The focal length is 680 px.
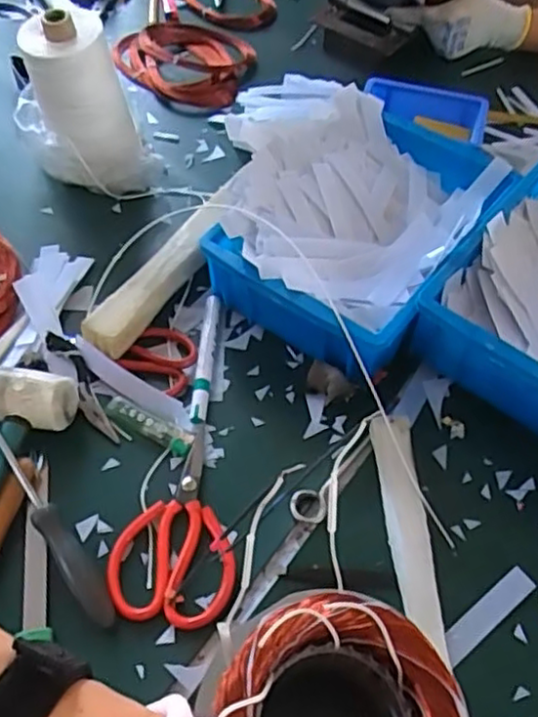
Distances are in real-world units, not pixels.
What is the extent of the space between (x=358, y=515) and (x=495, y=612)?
12.6cm

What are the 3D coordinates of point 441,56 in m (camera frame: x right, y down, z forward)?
(0.238, -0.416, 0.940)

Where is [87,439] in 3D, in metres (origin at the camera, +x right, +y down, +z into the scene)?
(-0.157, 0.070, 0.587)

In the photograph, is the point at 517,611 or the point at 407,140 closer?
the point at 517,611

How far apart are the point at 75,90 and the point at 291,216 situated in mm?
253

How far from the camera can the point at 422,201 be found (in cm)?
68.7

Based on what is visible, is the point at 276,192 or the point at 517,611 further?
the point at 276,192

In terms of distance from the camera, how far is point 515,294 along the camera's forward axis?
1.962ft

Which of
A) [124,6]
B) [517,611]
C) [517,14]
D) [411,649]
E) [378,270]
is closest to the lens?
[411,649]

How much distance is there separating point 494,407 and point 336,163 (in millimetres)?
284

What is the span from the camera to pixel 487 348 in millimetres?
533

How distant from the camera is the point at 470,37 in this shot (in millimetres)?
914

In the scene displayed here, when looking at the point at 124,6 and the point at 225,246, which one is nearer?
the point at 225,246

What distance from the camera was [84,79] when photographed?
673mm

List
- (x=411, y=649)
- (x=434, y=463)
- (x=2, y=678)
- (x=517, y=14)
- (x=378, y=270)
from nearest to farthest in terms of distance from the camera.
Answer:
1. (x=2, y=678)
2. (x=411, y=649)
3. (x=434, y=463)
4. (x=378, y=270)
5. (x=517, y=14)

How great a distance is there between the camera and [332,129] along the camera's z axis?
690mm

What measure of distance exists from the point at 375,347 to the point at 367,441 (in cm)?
8.2

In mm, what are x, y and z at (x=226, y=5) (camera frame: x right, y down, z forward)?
(-65, -533, 1041)

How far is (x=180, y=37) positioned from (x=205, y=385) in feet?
1.92

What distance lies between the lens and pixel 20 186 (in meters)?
0.78

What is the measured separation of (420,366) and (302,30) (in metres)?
0.60

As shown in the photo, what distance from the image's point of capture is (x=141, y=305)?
0.63 metres

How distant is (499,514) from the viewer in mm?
549
